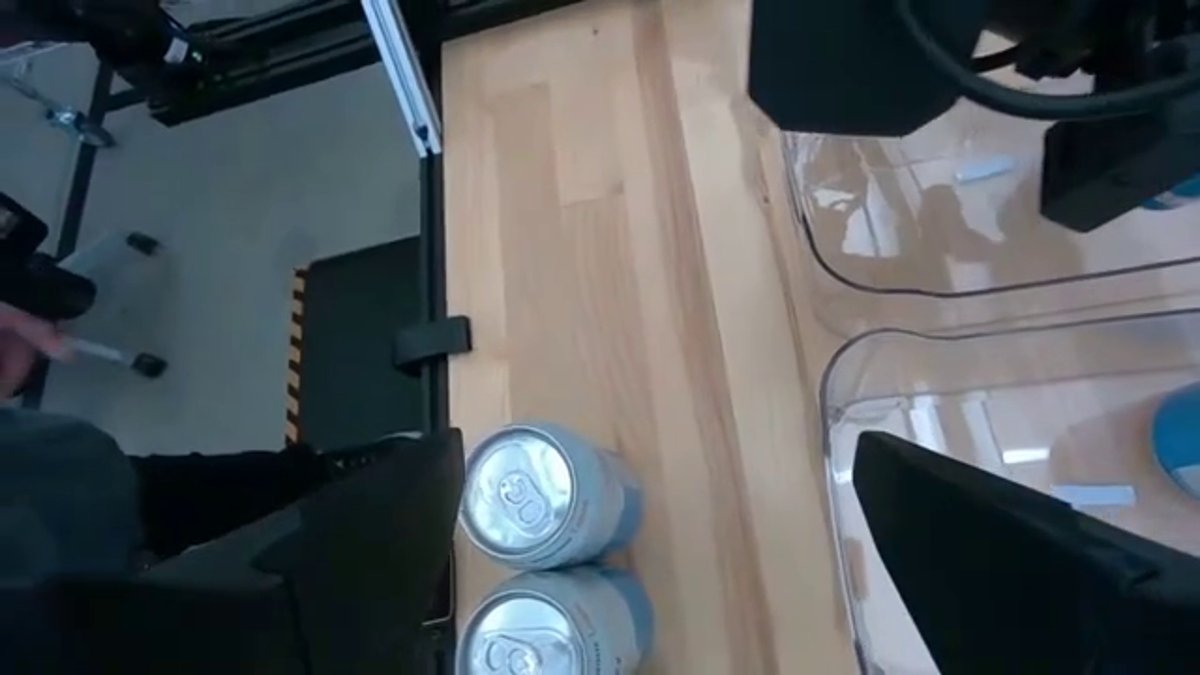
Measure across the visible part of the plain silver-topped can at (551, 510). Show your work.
Physical size ≈ 5.9 cm
Opposite edges: (551, 424), (551, 567)
Size in the image = 567 - 424 = 143 px
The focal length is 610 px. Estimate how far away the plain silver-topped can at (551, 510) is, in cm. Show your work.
Distance = focal length × physical size / size in the image = 610 × 5.9 / 143 = 25.2 cm
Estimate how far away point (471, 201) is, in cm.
45.4
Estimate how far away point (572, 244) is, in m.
0.422
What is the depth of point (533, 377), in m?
0.400
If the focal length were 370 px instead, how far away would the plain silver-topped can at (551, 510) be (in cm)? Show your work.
Distance = focal length × physical size / size in the image = 370 × 5.9 / 143 = 15.3 cm
